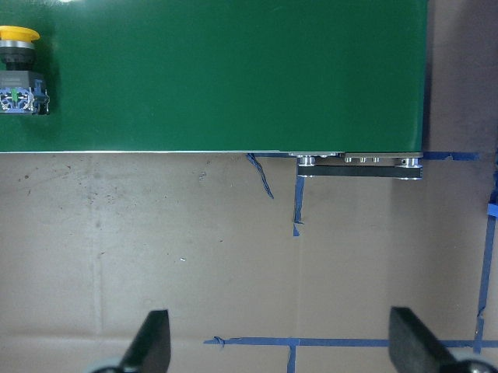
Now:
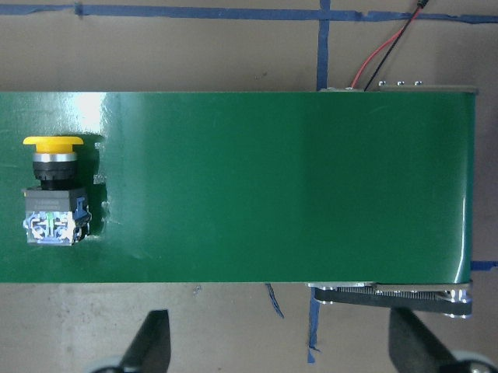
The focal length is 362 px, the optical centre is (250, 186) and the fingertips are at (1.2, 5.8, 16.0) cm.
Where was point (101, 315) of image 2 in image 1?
[123, 196]
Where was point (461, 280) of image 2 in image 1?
[413, 150]
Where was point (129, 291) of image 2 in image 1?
[146, 176]
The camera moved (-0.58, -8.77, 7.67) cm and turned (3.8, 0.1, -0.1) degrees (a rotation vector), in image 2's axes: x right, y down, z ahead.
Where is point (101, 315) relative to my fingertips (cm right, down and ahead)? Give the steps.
Match in image 1: (123, 196)
Lens distortion: small
Without the rotation = (123, 196) rotated by (-3.8, -0.1, 0.1) degrees = (122, 220)
Disparity in y = 220 - 315 = -95 px
Pixels from centre = 220 - 186 = 34 px
Depth = (focal length * move down - pixels from centre * move ahead) / disparity = (362 * (-8.77) - 34 * 7.67) / (-95) = (-3174.74 - 260.78) / (-95) = -3435.52 / (-95) = 36.2 cm
Right of the camera = (x - centre x) * depth / focal length = (101 - 250) * 36.2 / 362 = -14.9 cm
Down from the camera = (y - centre y) * depth / focal length = (315 - 186) * 36.2 / 362 = 12.9 cm
Offset = (right, down, depth) - fingertips = (-14.9, 12.9, 36.2) - (1.2, 5.8, 16.0) = (-16.1, 7.1, 20.2) cm
Is that point where the fingertips would close? no
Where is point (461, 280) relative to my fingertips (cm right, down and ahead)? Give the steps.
Match in image 1: (413, 150)
Lens distortion: small
Without the rotation = (413, 150) rotated by (-3.8, -0.1, 0.1) degrees = (412, 174)
Disparity in y = 174 - 280 = -106 px
Pixels from centre = 174 - 186 = -12 px
Depth = (focal length * move down - pixels from centre * move ahead) / disparity = (362 * (-8.77) - (-12) * 7.67) / (-106) = (-3174.74 - (-92.04)) / (-106) = -3082.7 / (-106) = 29.1 cm
Right of the camera = (x - centre x) * depth / focal length = (461 - 250) * 29.1 / 362 = 17.0 cm
Down from the camera = (y - centre y) * depth / focal length = (280 - 186) * 29.1 / 362 = 7.6 cm
Offset = (right, down, depth) - fingertips = (17.0, 7.6, 29.1) - (1.2, 5.8, 16.0) = (15.8, 1.8, 13.1) cm
Is that point where the fingertips would close? no
